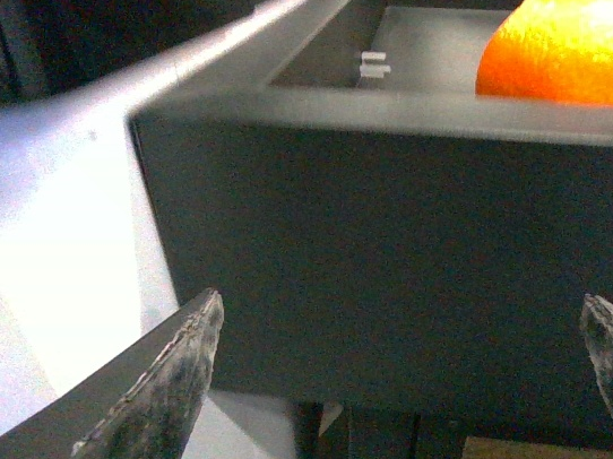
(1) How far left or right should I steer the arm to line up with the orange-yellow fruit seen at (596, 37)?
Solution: Roughly 8.0 cm to the right.
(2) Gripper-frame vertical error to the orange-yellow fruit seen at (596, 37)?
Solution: The gripper should go 4.2 cm up.
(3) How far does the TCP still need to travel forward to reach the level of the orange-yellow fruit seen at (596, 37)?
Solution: Estimated 10.2 cm.
